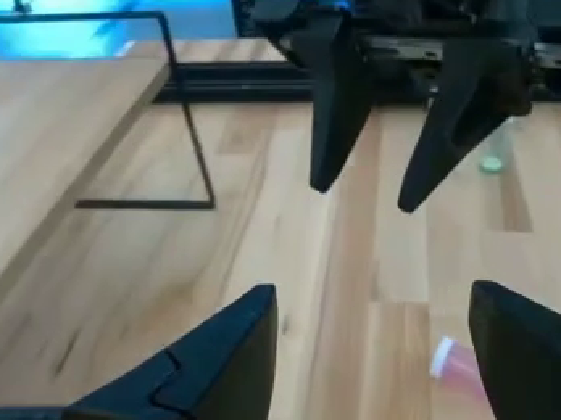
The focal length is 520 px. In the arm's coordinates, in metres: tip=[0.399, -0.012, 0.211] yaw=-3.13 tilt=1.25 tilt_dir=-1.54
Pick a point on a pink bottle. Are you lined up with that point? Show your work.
Pink bottle: at (457, 359)
Where the gripper would land if lowered vertically: below the image
Offset right in the image ≈ 0.061 m
Offset up in the image ≈ 0.127 m
Image right, in the arm's axes = (cos(yaw), sin(yaw)) = (cos(-3.13), sin(-3.13)) = (-1.000, -0.012)
Image up, in the arm's axes = (-sin(yaw), cos(yaw)) = (0.012, -1.000)
Move = offset right × image right + offset up × image up = 0.061 × (-1.000, -0.012) + 0.127 × (0.012, -1.000) = (-0.059, -0.128) m
Goal = tip + move = (0.399, -0.012) + (-0.059, -0.128) = (0.340, -0.140) m
Distance to move = √((-0.059)² + (-0.128)²) = 0.141 m
Lined up (within 0.02 m)? 0.141 ≥ 0.02, so no
